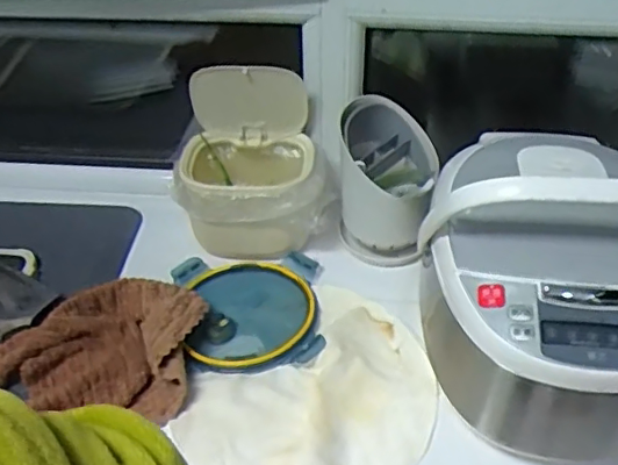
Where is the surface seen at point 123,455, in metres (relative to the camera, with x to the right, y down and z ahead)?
(-0.084, 0.101, 0.297)

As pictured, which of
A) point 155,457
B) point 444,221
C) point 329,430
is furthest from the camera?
point 329,430

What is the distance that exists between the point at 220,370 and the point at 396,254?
262 millimetres

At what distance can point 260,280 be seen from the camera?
78.1 cm

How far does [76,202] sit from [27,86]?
30.2 centimetres

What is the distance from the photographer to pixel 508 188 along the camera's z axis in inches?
20.18

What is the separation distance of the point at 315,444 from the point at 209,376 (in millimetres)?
135

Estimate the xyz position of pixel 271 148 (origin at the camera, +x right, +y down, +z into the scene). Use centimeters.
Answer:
(-4.7, -10.6, 82.4)

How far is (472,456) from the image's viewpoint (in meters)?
0.613

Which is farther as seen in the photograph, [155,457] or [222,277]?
[222,277]

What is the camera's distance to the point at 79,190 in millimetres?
907

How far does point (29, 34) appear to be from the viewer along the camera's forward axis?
46.78 inches

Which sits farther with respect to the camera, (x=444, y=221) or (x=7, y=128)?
(x=7, y=128)

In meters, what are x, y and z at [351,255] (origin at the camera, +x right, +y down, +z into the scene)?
(0.053, 0.028, 0.815)

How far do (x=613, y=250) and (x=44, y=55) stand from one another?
1002 mm

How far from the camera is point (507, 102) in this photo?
902 millimetres

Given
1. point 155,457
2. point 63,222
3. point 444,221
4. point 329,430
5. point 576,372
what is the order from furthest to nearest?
point 63,222 > point 329,430 > point 444,221 > point 576,372 > point 155,457

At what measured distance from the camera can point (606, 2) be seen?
68.9cm

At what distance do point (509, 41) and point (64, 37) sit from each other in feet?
2.650

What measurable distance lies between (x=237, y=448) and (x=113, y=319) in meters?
0.191

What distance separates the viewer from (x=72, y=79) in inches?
43.16

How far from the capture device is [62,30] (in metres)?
1.188

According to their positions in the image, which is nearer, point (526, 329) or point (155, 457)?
point (155, 457)
